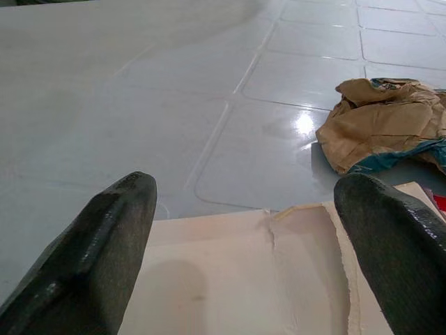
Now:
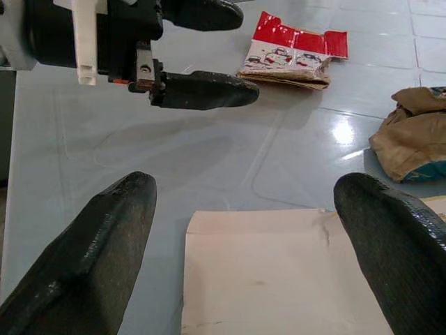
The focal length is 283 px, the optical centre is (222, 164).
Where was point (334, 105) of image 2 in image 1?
[281, 98]
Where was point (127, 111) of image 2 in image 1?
[56, 111]
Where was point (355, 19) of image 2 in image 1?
[304, 10]
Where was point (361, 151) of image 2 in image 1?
[308, 145]
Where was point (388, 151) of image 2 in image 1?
[333, 144]
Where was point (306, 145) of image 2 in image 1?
[253, 141]
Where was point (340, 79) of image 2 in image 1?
[289, 71]
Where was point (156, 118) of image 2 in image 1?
[90, 118]
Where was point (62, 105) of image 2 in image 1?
out of view
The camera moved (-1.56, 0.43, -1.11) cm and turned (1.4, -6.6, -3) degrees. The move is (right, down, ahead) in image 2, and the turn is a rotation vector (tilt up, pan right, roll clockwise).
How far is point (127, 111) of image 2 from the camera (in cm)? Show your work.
In image 1: (56, 111)
Lens distortion: small
Corrected for the turn = (56, 111) rotated by (-1.4, 6.6, 3) degrees = (100, 114)
Shift in x = 100 - 127 = -27 px
Pixels from centre = 100 - 222 = -122 px
Depth = (focal length · move right - pixels from centre · move ahead) / shift = (283 · (-1.56) - (-122) · (-1.11)) / (-27) = (-441.48 - 135.42) / (-27) = -576.9 / (-27) = 21.4 cm
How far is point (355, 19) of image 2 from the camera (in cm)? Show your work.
In image 1: (304, 10)
Lens distortion: small
Corrected for the turn = (304, 10) rotated by (-1.4, 6.6, 3) degrees = (348, 18)
Shift in x = 348 - 355 = -7 px, too small to triangulate
Estimated depth ≈ 39.0 cm
